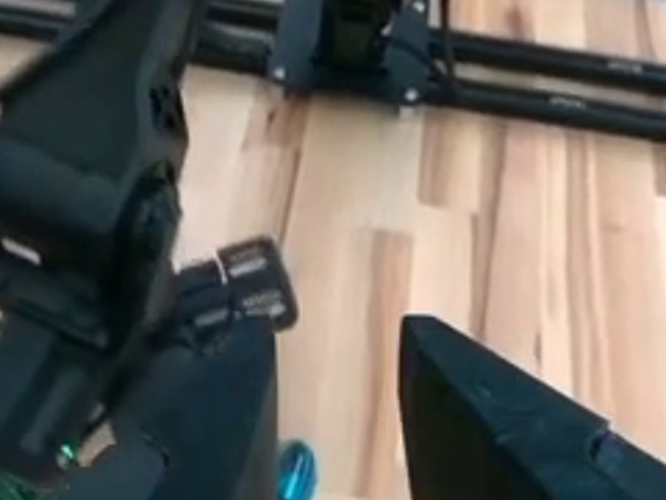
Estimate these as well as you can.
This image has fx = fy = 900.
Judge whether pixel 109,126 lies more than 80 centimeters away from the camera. Nope.
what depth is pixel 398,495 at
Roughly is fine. Its depth is about 56 centimeters.
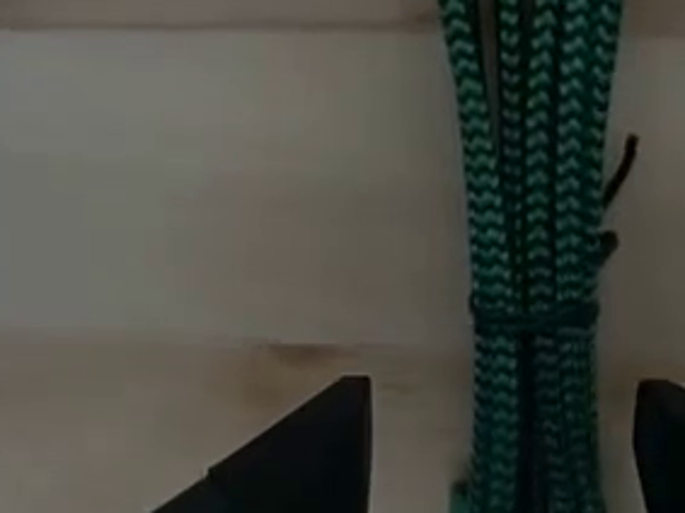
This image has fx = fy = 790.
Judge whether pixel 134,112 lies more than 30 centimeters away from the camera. Nope.
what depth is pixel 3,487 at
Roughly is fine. Its depth is about 15 centimeters.
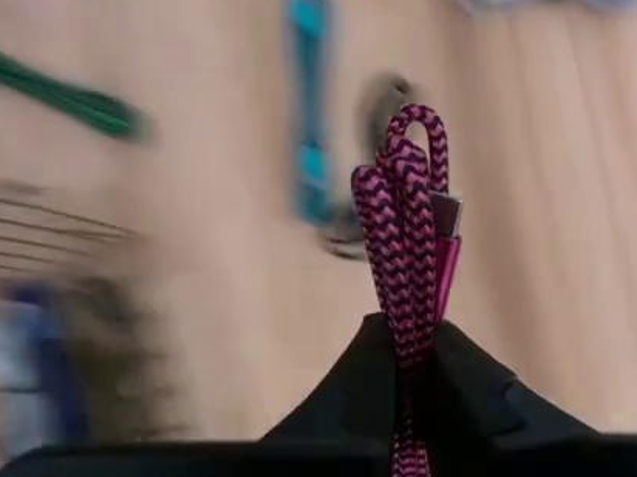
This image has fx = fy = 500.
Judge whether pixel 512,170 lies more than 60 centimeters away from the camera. Nope.
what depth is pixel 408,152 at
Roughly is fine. Its depth is about 9 centimeters.
